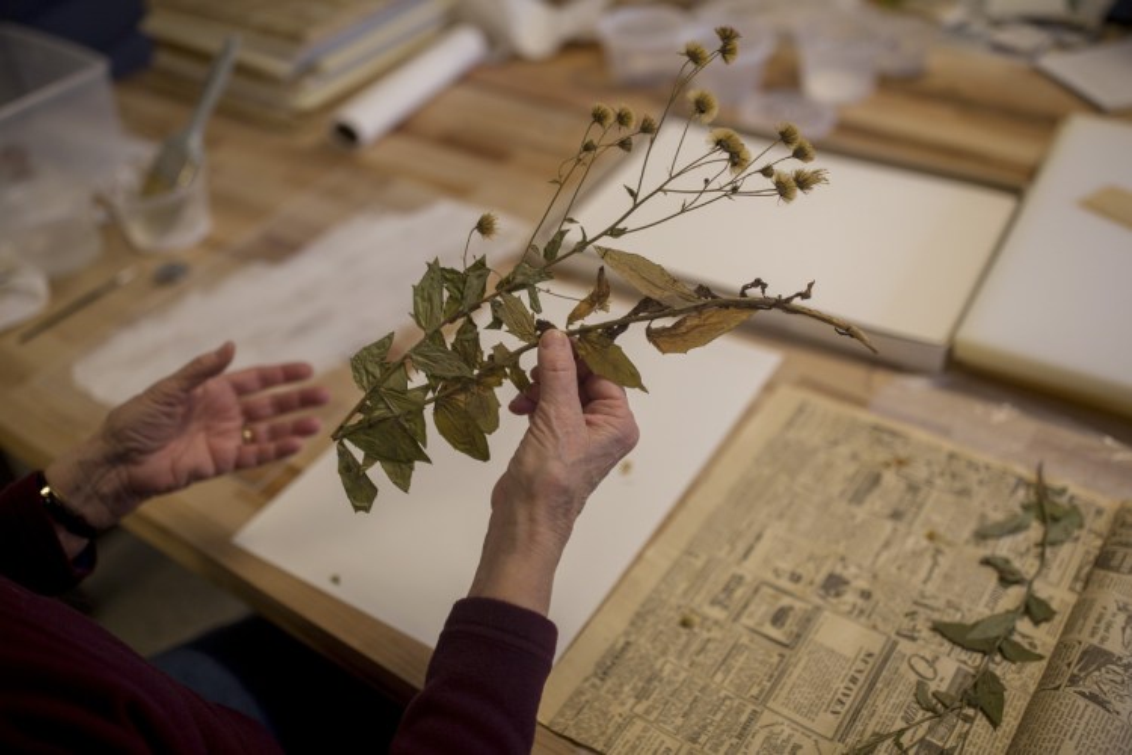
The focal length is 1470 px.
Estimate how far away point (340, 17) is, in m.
1.515
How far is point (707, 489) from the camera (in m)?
1.053
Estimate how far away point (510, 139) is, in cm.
145.5
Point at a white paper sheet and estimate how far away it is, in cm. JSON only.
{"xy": [458, 493], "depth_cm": 106.9}
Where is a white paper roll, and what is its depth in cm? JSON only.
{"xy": [408, 86], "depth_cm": 151.1}
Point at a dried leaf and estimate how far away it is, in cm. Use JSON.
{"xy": [696, 329], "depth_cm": 87.9}
